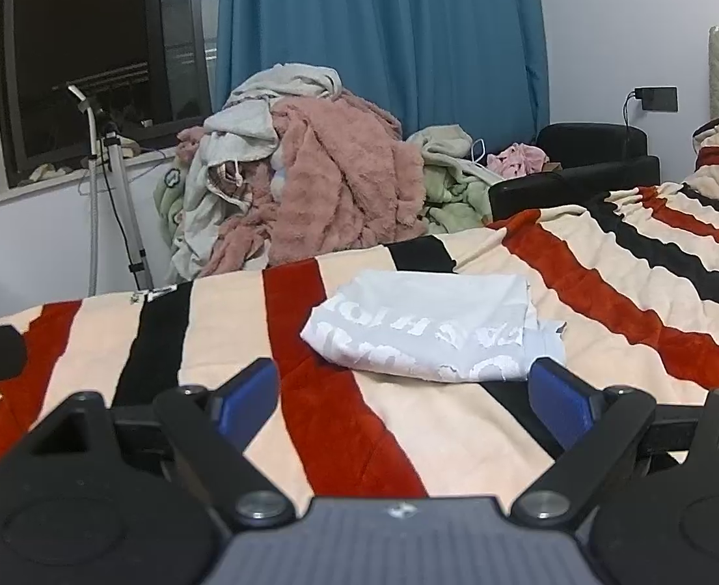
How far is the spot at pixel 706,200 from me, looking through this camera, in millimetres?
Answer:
Roughly 900 mm from the viewpoint.
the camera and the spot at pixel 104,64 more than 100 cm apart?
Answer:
Yes.
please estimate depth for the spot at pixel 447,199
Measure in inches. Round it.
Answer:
Roughly 57 in.
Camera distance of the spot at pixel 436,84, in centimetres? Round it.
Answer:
Depth: 179 cm.
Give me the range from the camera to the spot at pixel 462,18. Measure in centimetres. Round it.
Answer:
Around 171 cm.
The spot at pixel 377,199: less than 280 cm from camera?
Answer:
Yes.
